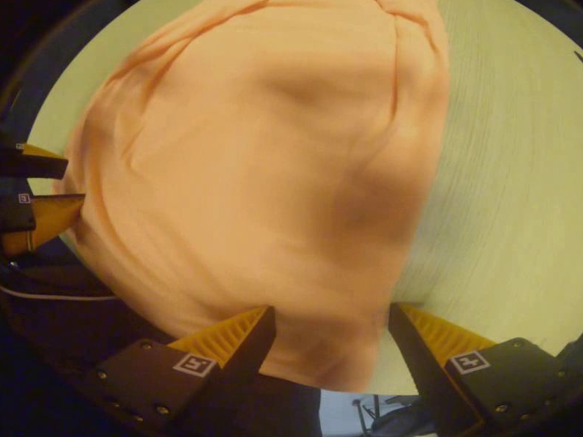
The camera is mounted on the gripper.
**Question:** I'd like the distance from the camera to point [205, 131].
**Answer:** 124 millimeters

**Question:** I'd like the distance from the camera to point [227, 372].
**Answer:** 73 millimeters

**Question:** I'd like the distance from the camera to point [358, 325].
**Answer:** 118 millimeters

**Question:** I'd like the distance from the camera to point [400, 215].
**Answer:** 108 millimeters

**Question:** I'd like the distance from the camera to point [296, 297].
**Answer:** 121 millimeters

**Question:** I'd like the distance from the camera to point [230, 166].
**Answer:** 122 millimeters

